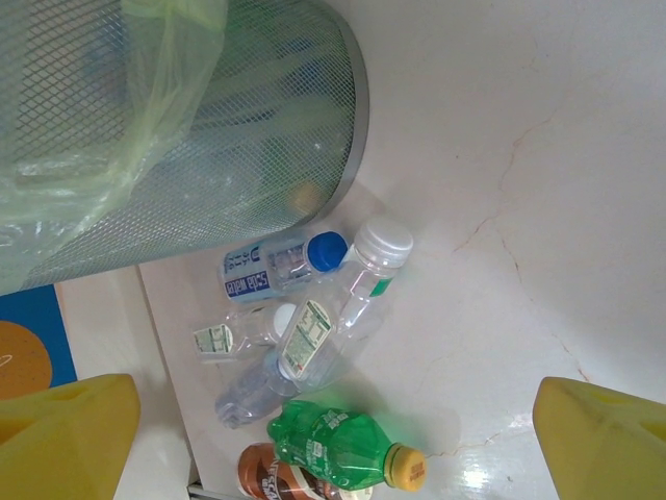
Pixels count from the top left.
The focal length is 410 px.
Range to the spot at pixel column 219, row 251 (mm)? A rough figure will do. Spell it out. Five hundred thirty-four millimetres
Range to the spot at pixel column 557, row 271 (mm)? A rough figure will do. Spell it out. Two hundred forty-three millimetres
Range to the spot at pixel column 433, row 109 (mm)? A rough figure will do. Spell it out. Two hundred eighty-five millimetres
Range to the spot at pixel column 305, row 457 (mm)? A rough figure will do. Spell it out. Three hundred fifty-six millimetres
